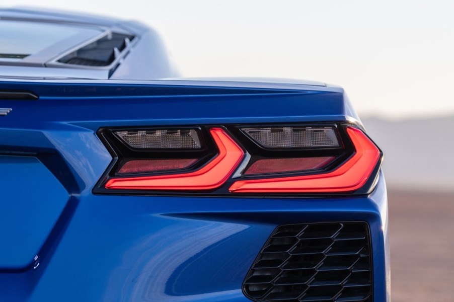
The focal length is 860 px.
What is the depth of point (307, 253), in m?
1.449
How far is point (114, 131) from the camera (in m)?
1.415
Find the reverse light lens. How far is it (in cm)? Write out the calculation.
Pixel: (293, 137)
Endpoints: (241, 129), (336, 138)
Size in pixels = √((336 - 241)² + (138 - 129)²) = 95 px
True size ≈ 15.8 cm
Distance = focal length · true size / size in pixels = 860 · 15.8 / 95 = 143.0 cm
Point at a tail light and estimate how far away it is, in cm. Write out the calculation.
Pixel: (240, 160)
Endpoints: (111, 164), (379, 160)
Size in pixels = √((379 - 111)² + (164 - 160)²) = 268 px
True size ≈ 44.5 cm
Distance = focal length · true size / size in pixels = 860 · 44.5 / 268 = 142.8 cm
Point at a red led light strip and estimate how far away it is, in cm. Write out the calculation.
Pixel: (322, 181)
Endpoints: (232, 192), (378, 158)
Size in pixels = √((378 - 232)² + (192 - 158)²) = 150 px
True size ≈ 25.0 cm
Distance = focal length · true size / size in pixels = 860 · 25.0 / 150 = 143.3 cm
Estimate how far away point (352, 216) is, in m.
1.434
